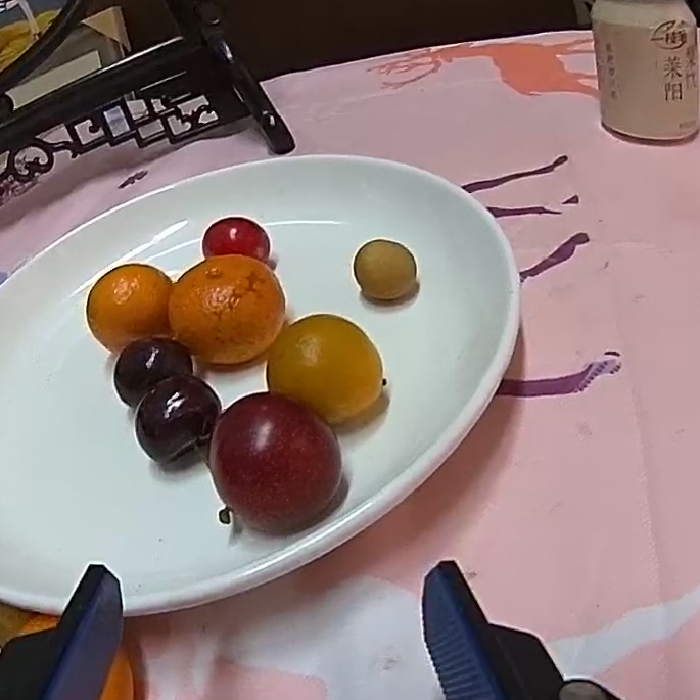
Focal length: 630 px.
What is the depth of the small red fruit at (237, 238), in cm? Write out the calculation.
True size ≈ 3.0 cm
Endpoints: (204, 235), (270, 241)
Size in pixels = √((270 - 204)² + (241 - 235)²) = 66 px
Distance from the camera = focal length × true size / size in pixels = 630 × 3.0 / 66 = 28.6 cm
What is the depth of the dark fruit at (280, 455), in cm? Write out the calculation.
True size ≈ 3.5 cm
Endpoints: (226, 503), (323, 420)
Size in pixels = √((323 - 226)² + (503 - 420)²) = 128 px
Distance from the camera = focal length × true size / size in pixels = 630 × 3.5 / 128 = 17.2 cm
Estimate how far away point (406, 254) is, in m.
0.236
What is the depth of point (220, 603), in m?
0.185
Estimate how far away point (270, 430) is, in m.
0.169
